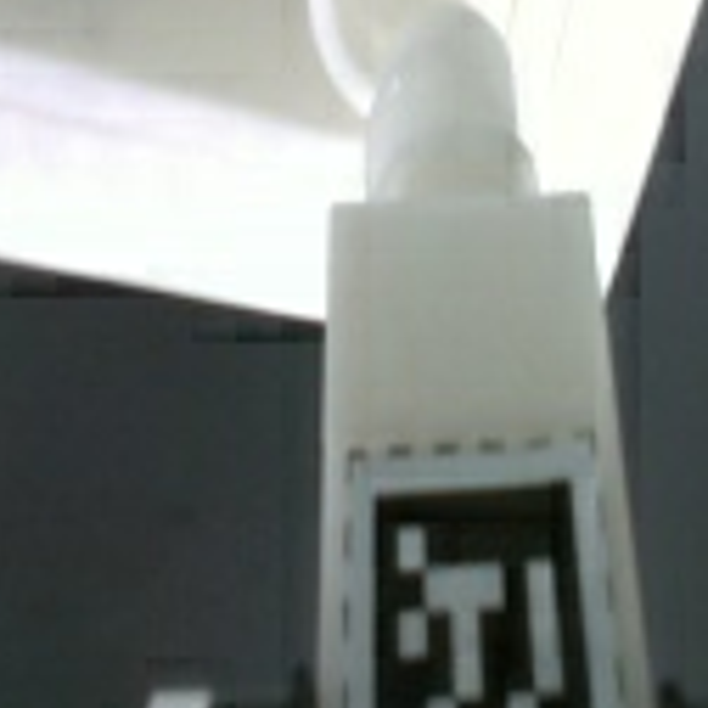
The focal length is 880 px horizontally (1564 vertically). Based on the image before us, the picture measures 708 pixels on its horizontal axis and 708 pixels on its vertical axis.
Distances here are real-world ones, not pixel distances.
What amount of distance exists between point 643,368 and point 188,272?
0.387 ft

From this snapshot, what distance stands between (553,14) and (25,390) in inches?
5.58

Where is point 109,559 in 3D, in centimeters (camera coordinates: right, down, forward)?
(-6.7, 3.1, 25.2)

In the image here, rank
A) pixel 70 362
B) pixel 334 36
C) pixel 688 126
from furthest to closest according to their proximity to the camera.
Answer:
pixel 70 362 > pixel 688 126 > pixel 334 36

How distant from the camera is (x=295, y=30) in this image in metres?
0.16

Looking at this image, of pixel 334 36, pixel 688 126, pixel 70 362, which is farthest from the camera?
pixel 70 362

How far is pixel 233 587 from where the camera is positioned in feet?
0.85

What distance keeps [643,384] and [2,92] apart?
154 mm

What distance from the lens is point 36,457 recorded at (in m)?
0.23

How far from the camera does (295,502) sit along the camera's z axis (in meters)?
0.24

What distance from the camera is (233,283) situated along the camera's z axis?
0.549 feet

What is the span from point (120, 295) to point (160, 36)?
6.2cm

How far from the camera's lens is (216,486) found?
0.785 feet

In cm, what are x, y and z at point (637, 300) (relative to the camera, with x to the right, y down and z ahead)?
(6.9, -0.7, 21.1)

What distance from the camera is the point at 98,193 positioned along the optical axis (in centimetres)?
15.9

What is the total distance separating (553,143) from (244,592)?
0.14 meters

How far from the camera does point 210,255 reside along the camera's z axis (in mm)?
165

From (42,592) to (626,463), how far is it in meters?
0.16

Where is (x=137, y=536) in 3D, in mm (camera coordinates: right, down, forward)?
(-58, 28, 247)

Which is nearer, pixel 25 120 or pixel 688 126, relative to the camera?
pixel 25 120

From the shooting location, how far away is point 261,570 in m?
0.26

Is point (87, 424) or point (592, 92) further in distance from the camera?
point (87, 424)

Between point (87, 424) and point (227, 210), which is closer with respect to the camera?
point (227, 210)
